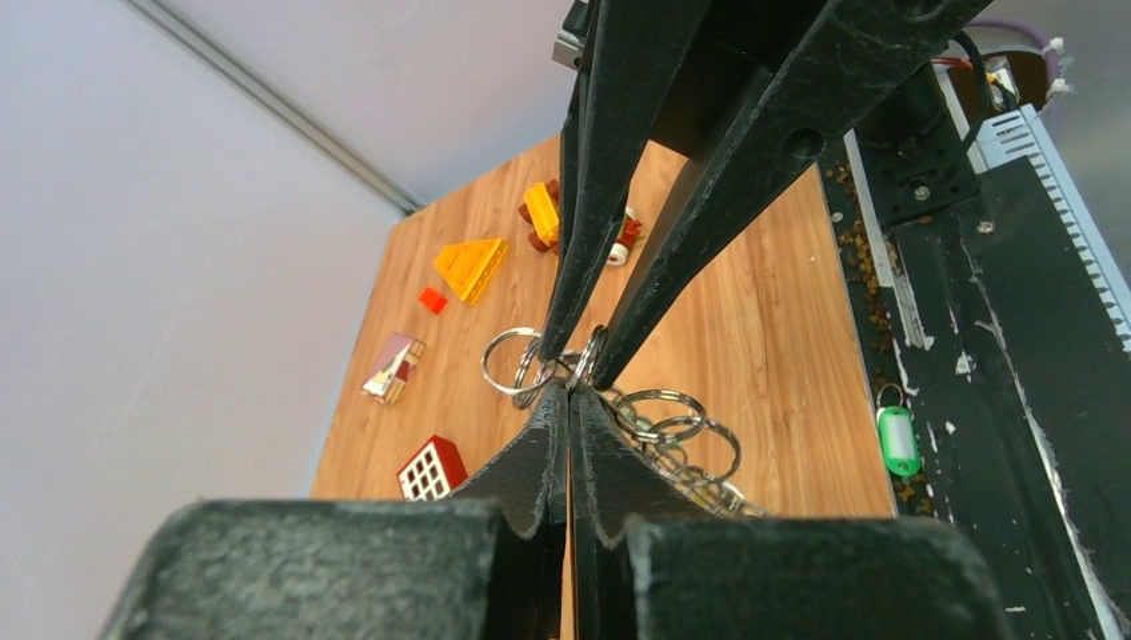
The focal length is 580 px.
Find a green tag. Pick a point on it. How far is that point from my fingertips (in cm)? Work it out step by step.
Where the fingertips would meet: at (570, 393), depth ≈ 14.9 cm
Green tag: at (892, 420), depth ≈ 39.1 cm
Ahead = object depth - fingertip depth = 39.1 - 14.9 = 24.2 cm
Right of the fingertips ≈ 21.8 cm
Down from the fingertips ≈ 4.8 cm
Distance = sqrt(ahead^2 + right^2 + down^2) = sqrt(24.2^2 + 21.8^2 + 4.8^2) = 32.9 cm
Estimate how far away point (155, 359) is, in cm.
68.1
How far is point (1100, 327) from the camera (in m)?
0.338
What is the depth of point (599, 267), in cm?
14.1
